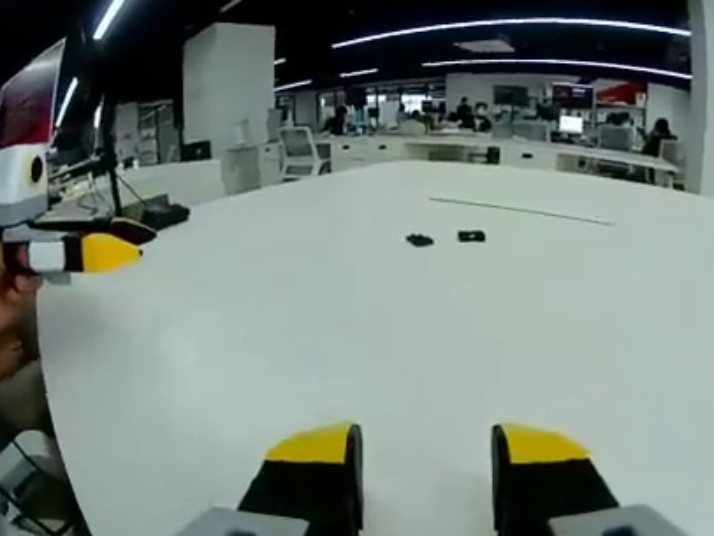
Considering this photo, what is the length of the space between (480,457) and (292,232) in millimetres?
381

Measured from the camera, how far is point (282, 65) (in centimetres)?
556.4

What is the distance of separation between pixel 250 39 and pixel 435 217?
198.34 inches

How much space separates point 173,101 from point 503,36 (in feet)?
16.242

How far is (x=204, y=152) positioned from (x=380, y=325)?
485.3cm

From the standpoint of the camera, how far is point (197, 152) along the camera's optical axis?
14.490 ft

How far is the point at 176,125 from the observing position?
4.863 m

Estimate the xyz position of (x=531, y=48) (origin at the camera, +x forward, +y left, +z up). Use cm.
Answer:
(432.8, -236.6, 324.1)

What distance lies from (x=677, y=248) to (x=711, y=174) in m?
2.688

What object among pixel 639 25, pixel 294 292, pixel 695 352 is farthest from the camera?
pixel 639 25

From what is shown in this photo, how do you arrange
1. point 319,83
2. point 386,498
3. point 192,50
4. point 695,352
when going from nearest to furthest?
point 386,498 → point 695,352 → point 192,50 → point 319,83

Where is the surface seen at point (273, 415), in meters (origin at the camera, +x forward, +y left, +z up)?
(0.173, 0.043, -0.072)

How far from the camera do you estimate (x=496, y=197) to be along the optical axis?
59.1 centimetres

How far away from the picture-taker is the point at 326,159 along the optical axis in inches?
134.81

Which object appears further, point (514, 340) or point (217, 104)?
point (217, 104)

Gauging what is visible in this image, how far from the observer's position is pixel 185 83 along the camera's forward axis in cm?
450.8

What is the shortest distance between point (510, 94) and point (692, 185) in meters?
3.107

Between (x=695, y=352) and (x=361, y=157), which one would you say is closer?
(x=695, y=352)

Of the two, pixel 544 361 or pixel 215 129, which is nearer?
pixel 544 361

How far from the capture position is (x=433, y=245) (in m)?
0.386

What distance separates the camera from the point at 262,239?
1.494 ft

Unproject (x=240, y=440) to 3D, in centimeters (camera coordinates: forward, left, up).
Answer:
(15.6, 5.7, -7.8)

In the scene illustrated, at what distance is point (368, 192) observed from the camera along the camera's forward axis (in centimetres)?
69.6
